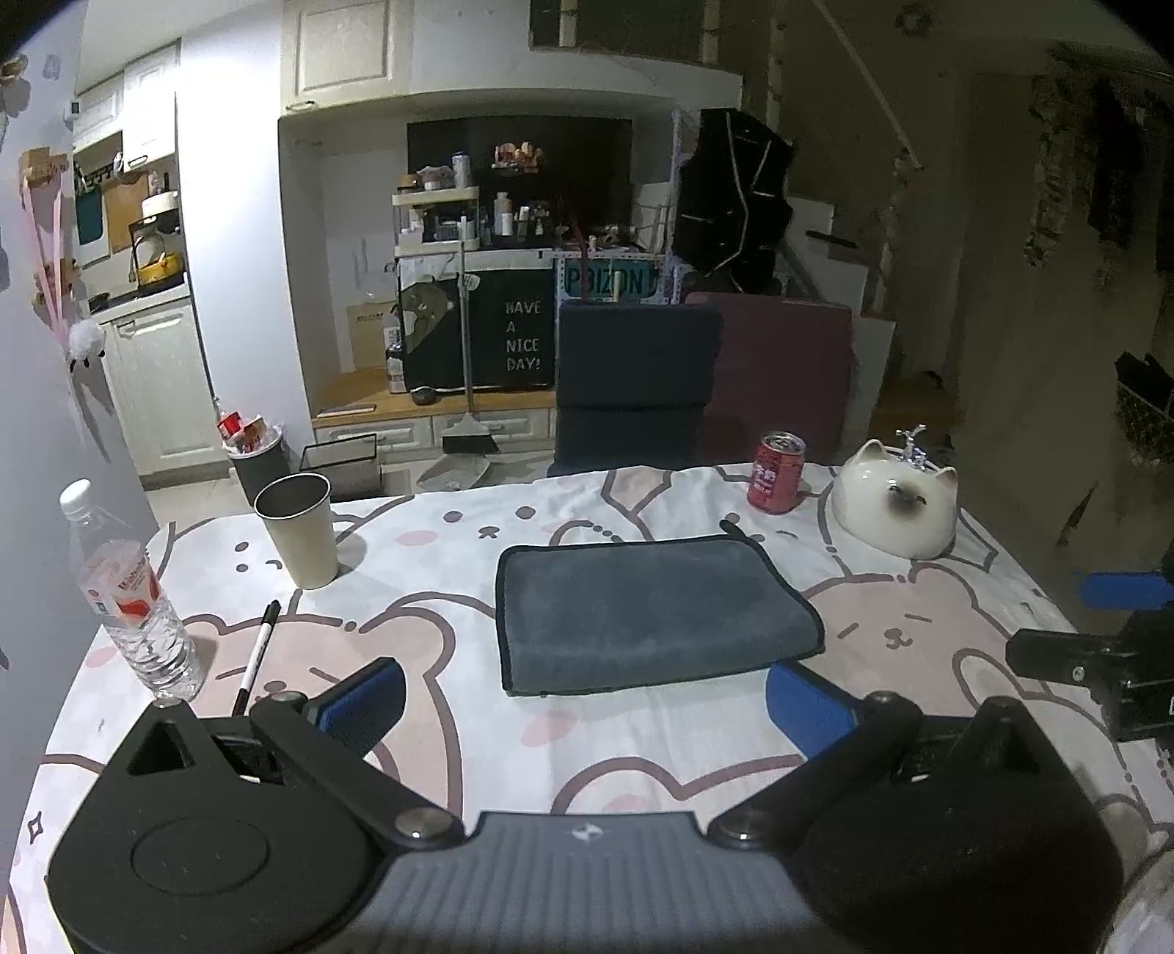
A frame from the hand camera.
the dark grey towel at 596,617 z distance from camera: 0.506m.
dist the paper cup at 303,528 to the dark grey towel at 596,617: 0.297m.
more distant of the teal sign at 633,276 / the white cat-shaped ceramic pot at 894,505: The teal sign.
